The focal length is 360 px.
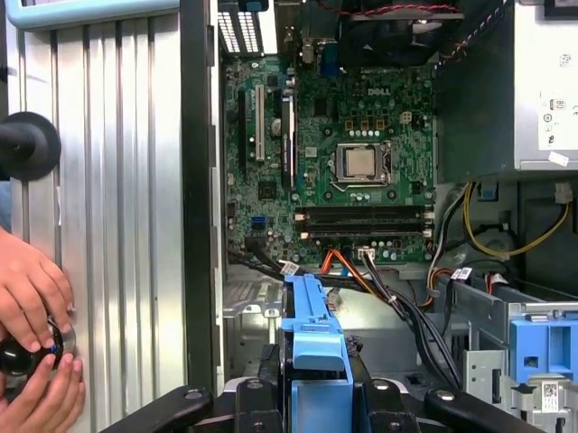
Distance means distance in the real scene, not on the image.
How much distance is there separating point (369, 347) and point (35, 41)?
0.56 meters

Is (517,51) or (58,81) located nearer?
(517,51)

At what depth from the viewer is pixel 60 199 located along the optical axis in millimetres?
439

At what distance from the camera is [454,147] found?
385 millimetres

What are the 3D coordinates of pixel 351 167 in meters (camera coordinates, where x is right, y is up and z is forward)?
(0.072, 0.062, 0.414)

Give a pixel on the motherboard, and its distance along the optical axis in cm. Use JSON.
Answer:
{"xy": [343, 161], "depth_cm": 41.3}

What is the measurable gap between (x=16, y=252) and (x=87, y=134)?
160mm

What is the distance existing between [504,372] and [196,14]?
36.2cm

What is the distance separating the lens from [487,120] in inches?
12.52

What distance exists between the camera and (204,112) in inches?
10.37

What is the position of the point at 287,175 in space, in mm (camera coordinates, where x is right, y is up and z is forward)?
(-1, 44, 350)

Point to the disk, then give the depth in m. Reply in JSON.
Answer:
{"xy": [316, 361], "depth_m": 0.122}

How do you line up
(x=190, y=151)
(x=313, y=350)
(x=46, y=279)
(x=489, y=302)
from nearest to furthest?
(x=313, y=350) → (x=190, y=151) → (x=489, y=302) → (x=46, y=279)

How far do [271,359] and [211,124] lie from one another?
18.8cm

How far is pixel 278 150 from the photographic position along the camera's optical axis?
41.5 cm

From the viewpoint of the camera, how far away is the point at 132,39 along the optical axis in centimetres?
43.3

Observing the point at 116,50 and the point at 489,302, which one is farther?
the point at 116,50

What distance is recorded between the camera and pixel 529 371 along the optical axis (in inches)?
10.68

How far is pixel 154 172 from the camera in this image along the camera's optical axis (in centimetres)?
43.8
